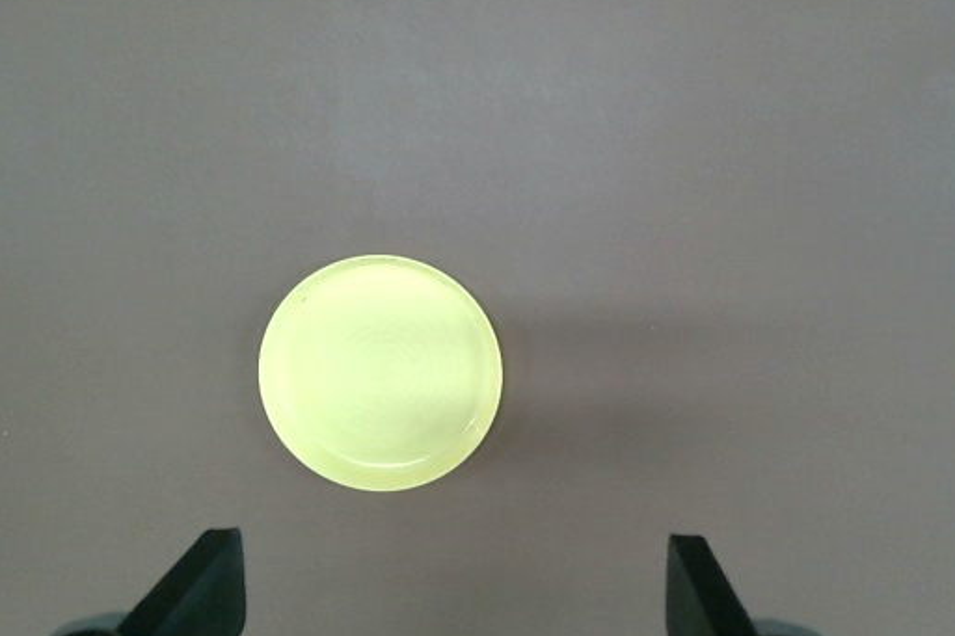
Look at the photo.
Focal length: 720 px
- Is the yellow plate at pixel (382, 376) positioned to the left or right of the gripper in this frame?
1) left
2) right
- 1
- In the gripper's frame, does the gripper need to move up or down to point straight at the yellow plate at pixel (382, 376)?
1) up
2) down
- 2
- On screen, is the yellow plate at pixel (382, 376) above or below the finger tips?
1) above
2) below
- 1
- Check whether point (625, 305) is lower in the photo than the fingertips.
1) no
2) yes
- 1
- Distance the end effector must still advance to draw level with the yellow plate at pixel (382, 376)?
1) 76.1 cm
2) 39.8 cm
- 2
